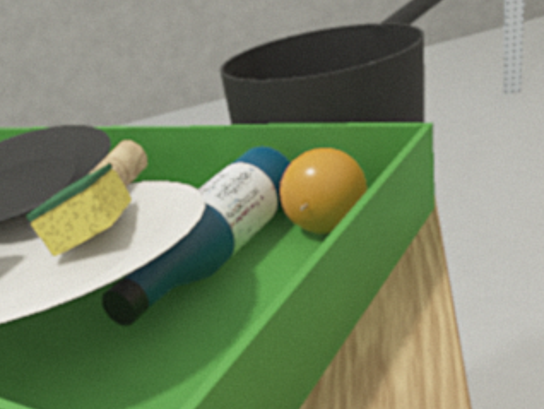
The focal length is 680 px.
The estimated depth of the plate at 29,272 from the camera is 50 centimeters.
The estimated depth of the sponge at 81,209 from the camera is 49 centimeters.
From the lens, the spot at 308,291 is about 39 centimeters away.
The distance from the spot at 266,284 to the sponge at 81,209 is 15 centimeters.
The distance separating the spot at 308,291 and the spot at 221,242 is roughly 15 centimeters.
The spot at 100,197 appears at a camera distance of 49 centimeters.
The depth of the spot at 139,385 is 43 centimeters.
The depth of the spot at 204,178 exceeds that of the spot at 221,242 by 18 centimeters.
